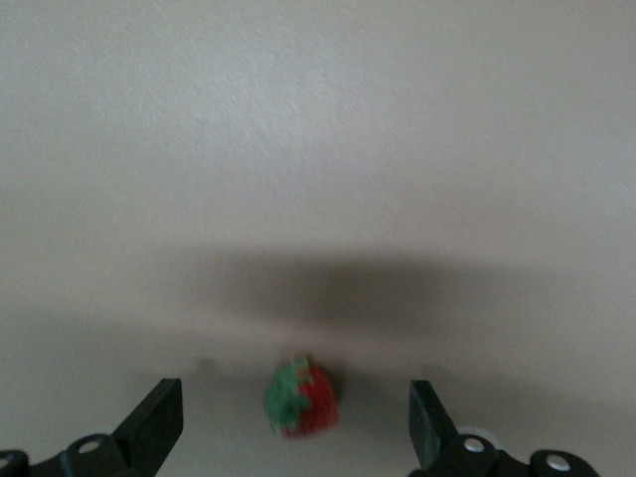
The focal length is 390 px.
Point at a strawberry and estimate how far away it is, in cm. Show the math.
Location: (299, 401)
Edge pixels: (287, 365), (310, 434)
Size in pixels = √((310 − 287)² + (434 − 365)²) = 73 px
True size ≈ 3.0 cm
Depth = focal length × true size ÷ size in pixels = 390 × 3.0 ÷ 73 = 16.0 cm
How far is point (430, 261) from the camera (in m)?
0.171
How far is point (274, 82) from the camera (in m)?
0.163
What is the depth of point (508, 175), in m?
0.164
